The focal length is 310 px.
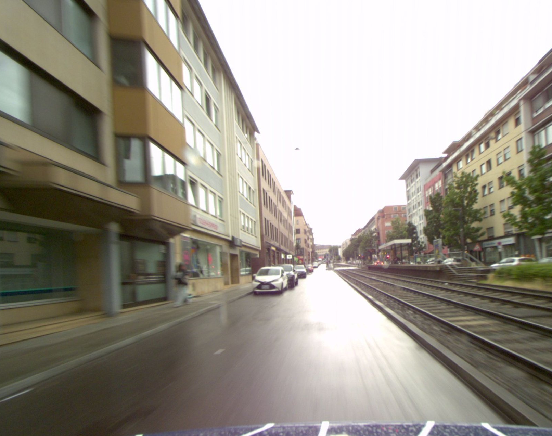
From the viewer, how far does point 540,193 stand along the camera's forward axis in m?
20.3

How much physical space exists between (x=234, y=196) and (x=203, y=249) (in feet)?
18.7

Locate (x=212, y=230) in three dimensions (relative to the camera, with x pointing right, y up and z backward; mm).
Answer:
(-3353, -774, -18115)

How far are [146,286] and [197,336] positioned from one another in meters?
5.22

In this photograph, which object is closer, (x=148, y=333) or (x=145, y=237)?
(x=148, y=333)

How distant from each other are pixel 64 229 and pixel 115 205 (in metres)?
1.54

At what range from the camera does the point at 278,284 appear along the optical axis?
16423 millimetres

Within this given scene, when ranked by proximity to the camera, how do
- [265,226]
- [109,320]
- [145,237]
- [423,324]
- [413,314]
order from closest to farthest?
[423,324]
[413,314]
[109,320]
[145,237]
[265,226]

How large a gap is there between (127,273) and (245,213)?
1598 centimetres

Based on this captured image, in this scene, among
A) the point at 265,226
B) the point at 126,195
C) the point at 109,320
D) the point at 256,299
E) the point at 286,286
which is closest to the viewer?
the point at 109,320

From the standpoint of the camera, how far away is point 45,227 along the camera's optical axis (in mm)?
8842

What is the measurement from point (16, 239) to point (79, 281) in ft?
5.91

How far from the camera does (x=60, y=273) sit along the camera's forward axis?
33.6 feet

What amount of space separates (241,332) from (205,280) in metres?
9.42

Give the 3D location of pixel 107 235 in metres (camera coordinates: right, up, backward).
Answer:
(-4.87, -0.62, -10.22)

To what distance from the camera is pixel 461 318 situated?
775 cm

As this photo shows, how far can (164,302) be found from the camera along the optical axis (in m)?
13.1

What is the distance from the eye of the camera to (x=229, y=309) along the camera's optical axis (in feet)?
39.9

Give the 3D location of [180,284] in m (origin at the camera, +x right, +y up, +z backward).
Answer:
(-3.32, -2.44, -11.69)

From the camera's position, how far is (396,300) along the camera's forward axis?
40.0 ft

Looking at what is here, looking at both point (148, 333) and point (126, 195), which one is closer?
point (148, 333)

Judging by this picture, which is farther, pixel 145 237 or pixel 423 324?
pixel 145 237

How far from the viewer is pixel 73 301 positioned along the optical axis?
9.88m
